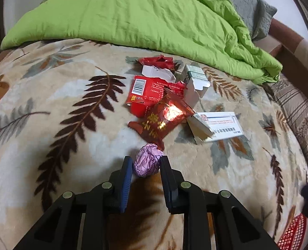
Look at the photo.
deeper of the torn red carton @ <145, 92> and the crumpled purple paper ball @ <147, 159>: the torn red carton
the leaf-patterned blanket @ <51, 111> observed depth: 0.132m
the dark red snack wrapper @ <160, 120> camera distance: 0.142m
